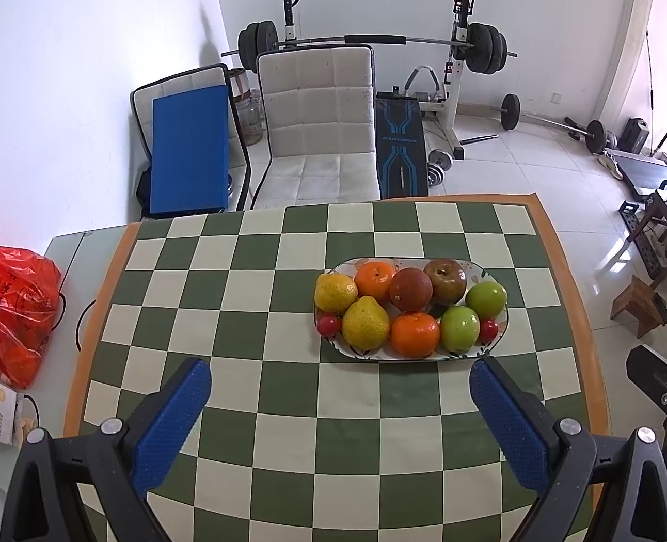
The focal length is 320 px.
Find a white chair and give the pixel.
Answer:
[320,122]

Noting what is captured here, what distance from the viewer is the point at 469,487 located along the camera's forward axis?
0.30 meters

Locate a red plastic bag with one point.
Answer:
[0,303]

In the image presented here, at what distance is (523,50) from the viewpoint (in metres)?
1.53

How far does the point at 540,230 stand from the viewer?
50.2 cm

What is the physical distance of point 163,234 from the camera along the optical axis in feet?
1.84

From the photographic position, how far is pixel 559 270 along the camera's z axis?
452mm

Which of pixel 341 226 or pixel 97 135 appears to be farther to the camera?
pixel 97 135

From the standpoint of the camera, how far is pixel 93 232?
590mm

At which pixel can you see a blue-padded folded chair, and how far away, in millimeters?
(189, 153), 923 millimeters

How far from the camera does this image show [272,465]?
0.33 metres

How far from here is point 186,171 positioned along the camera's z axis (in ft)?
3.07

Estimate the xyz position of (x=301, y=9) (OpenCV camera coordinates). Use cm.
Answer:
(-20.3, -158.8, 142.6)

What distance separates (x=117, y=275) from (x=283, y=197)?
613mm

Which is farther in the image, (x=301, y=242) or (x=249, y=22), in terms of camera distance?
(x=249, y=22)

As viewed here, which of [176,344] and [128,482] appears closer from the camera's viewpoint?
[128,482]

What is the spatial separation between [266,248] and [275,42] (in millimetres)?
1537

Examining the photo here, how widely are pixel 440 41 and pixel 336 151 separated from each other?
1049 mm

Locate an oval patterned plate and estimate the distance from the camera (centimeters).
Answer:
(478, 272), 43.8 centimeters

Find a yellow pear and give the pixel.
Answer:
(364, 324)

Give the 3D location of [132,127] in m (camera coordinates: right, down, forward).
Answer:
(-0.758, -0.535, 0.927)

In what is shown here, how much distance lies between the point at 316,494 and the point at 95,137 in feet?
3.62
